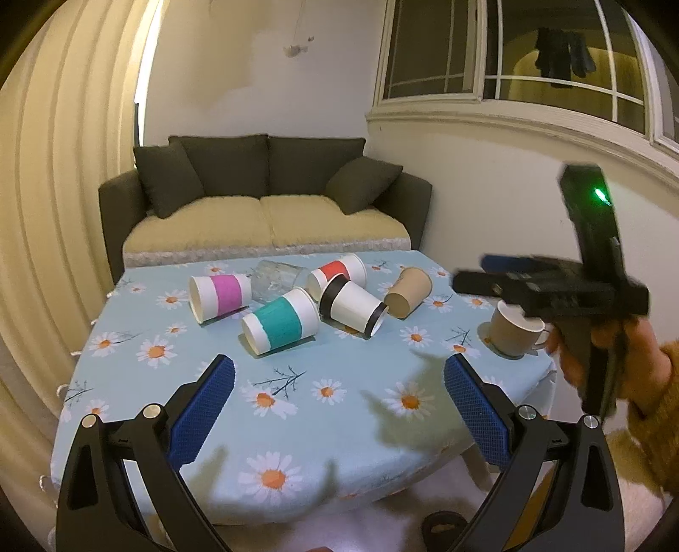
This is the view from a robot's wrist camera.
Query: What's the distance to the table at x=140, y=272 from the camera position, in cm? Return JSON.
Result: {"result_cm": 45.4}
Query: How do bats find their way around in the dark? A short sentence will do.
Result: Many bats use echolocation, making sounds and listening for the echoes.
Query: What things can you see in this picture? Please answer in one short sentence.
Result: I can see several cups on a flowery tablecloth, a sofa with cushions, a curtain, windows, and a hand holding a gripper device.
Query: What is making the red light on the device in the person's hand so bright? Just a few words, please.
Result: The light is green, not red.
Query: How long would a straight line from point x=126, y=248 to the table at x=140, y=272 be, in cm? Return JSON.
Result: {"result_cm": 36.7}
Query: Could you figure out which of point x=187, y=391 and point x=276, y=177 is farther away? Return JSON.
Result: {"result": "point x=276, y=177"}
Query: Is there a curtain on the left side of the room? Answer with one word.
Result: Yes
